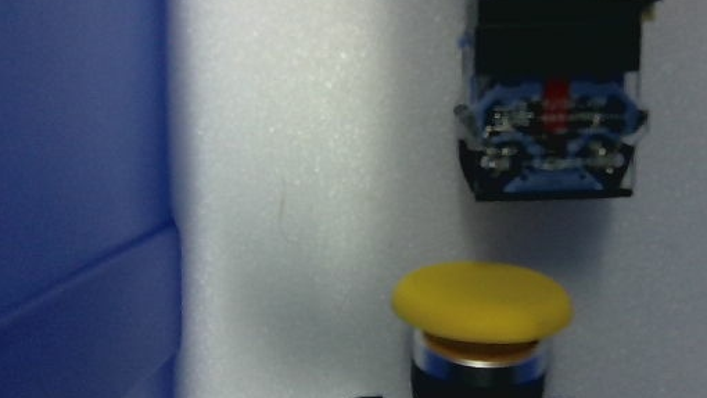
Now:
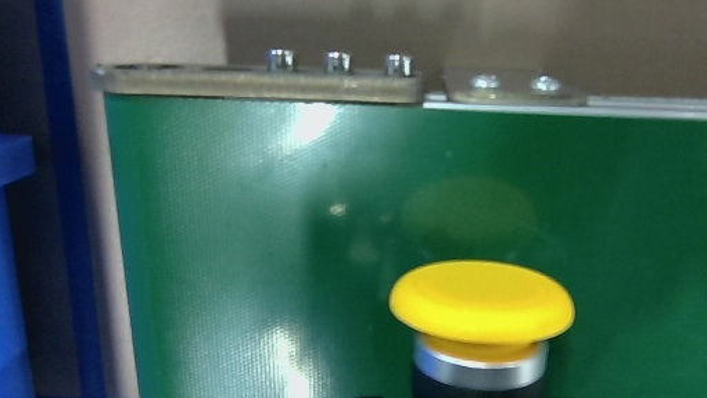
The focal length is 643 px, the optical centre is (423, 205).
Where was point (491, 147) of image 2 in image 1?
out of view
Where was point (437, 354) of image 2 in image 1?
moved
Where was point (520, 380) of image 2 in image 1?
moved
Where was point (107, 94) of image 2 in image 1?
out of view
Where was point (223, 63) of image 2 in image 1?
out of view
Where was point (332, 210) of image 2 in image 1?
out of view
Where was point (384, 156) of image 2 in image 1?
out of view
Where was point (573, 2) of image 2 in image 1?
out of view
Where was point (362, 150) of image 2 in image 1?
out of view
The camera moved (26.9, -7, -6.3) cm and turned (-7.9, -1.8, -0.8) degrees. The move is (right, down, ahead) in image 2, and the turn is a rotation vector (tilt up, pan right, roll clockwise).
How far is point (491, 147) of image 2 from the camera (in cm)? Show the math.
Same point in image 1: out of view, so can't triangulate
Depth ~ 15.6 cm
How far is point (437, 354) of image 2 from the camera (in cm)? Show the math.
Same point in image 1: it moved, so can't triangulate
Depth ~ 13.6 cm
